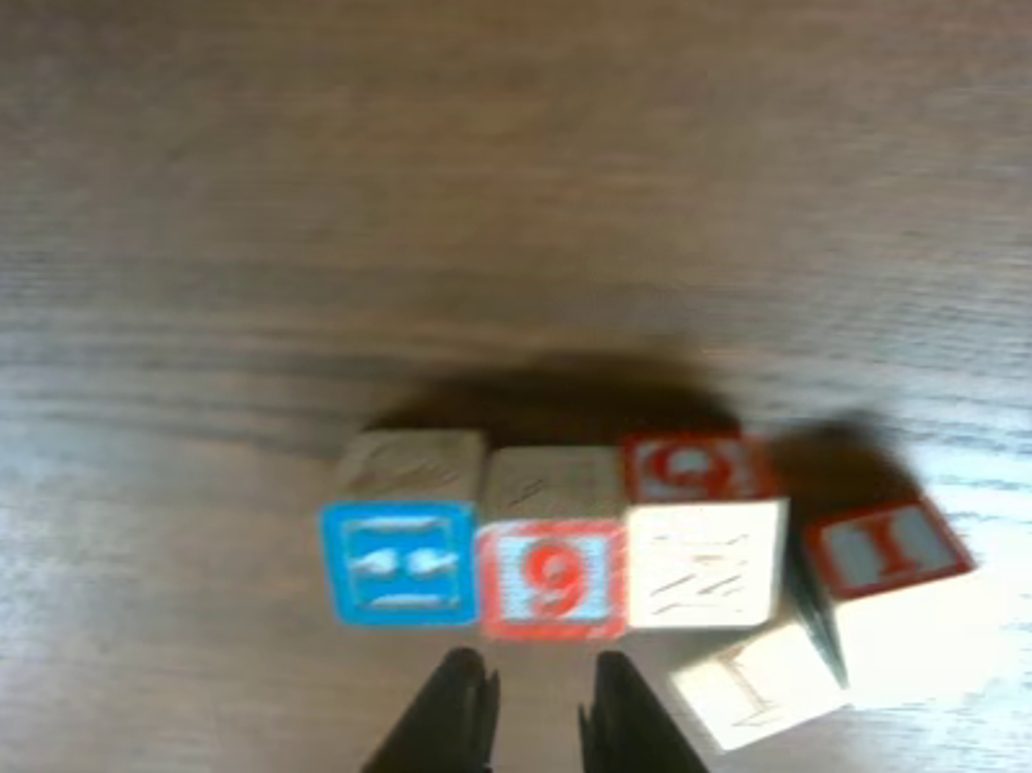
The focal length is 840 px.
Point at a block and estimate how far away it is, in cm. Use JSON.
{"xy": [400, 564], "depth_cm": 16.9}
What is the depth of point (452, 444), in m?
0.18
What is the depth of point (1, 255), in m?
0.18
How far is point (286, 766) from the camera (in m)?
0.24
